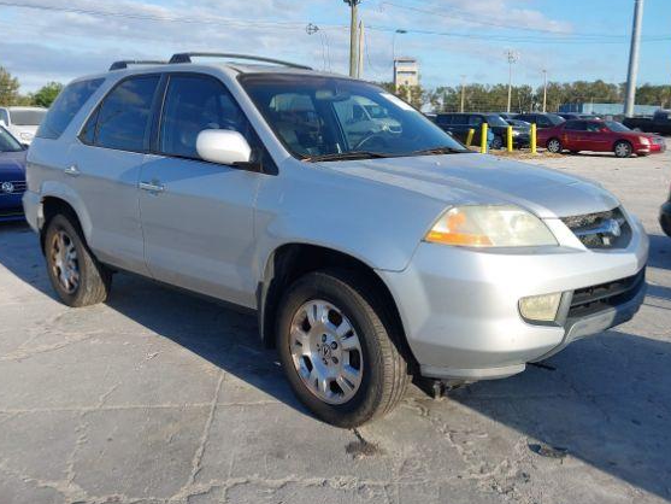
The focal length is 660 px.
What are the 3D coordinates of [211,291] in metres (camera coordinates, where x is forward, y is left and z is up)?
(3.94, 0.74, -0.23)

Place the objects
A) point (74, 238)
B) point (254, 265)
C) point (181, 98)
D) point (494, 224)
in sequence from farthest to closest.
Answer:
point (74, 238) > point (181, 98) > point (254, 265) > point (494, 224)

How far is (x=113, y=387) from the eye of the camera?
388 cm

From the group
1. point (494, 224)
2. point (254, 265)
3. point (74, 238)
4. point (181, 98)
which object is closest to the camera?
point (494, 224)

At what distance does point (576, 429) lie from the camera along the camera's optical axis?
3.37 metres

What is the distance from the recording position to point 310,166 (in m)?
3.39

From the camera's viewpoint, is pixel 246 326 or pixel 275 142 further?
pixel 246 326

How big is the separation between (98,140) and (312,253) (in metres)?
2.30

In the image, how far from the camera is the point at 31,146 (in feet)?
18.3

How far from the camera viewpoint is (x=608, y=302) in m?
3.26

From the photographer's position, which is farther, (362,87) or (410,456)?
(362,87)

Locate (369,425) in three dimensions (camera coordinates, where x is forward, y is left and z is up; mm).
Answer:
(3403, -174, -892)

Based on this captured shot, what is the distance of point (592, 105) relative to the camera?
73.9 m

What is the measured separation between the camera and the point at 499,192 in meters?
3.15

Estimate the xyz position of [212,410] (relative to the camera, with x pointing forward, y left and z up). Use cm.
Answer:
(359, 67, -86)

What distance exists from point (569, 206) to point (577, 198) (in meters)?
0.16

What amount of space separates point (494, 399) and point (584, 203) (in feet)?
3.97

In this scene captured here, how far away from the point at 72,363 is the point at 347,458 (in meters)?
2.11

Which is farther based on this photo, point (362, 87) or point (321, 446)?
point (362, 87)

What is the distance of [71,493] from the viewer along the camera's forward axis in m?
2.84

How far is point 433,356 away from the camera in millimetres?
2971

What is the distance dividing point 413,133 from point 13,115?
16.1 m

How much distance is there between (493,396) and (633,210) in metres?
7.74
